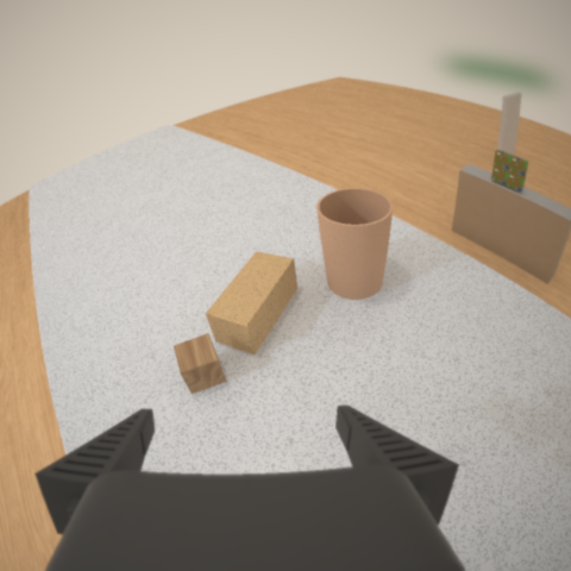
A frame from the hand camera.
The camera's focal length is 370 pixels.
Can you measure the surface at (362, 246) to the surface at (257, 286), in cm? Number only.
11.7
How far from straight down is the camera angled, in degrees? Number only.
49
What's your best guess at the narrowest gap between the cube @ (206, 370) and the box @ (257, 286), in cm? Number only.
1.5
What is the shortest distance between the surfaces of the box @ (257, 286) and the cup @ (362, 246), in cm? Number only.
3.3
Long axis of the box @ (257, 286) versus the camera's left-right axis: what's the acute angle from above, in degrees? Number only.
65
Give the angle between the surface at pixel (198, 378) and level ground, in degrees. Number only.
90
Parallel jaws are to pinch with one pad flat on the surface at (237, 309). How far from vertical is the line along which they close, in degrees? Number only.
0
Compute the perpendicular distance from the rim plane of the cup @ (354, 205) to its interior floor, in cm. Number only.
10.1
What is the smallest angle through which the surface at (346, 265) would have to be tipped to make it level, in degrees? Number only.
86
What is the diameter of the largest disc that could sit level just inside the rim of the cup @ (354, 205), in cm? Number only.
7.6
